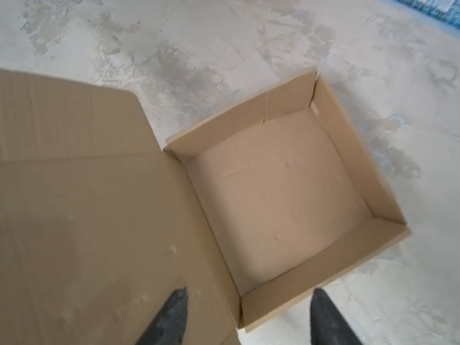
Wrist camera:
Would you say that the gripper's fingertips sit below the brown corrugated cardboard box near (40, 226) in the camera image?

Yes.

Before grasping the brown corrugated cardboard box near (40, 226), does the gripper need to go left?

Yes.

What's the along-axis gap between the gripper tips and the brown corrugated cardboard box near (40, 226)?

4.4 centimeters.

